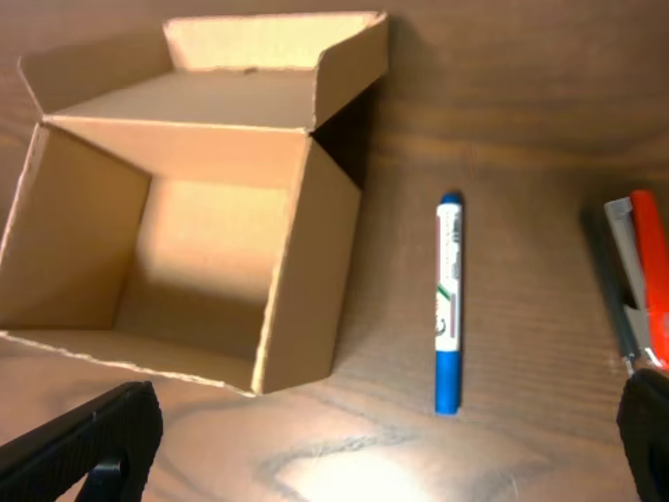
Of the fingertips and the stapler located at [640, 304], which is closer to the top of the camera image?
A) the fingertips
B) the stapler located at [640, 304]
B
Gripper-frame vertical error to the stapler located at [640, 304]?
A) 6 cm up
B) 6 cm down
B
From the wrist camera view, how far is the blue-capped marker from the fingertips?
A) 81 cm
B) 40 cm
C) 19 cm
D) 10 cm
C
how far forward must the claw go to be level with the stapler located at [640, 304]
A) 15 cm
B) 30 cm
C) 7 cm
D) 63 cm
A
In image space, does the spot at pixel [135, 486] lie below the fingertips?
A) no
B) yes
B
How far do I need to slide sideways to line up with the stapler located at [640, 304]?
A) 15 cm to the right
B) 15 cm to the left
A
